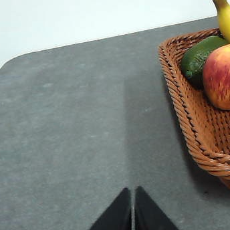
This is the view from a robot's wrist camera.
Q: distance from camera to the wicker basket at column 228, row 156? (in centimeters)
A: Its depth is about 20.6 centimeters.
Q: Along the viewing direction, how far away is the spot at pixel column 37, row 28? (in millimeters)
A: Approximately 699 millimeters.
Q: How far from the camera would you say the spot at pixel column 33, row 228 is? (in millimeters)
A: That's 271 millimeters.
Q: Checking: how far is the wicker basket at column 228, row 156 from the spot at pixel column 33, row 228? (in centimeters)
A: It's about 17.9 centimeters.
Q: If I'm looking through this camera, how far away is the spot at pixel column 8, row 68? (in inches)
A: Somewhere near 26.7 inches.
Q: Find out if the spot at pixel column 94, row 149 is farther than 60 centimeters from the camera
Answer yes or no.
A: no
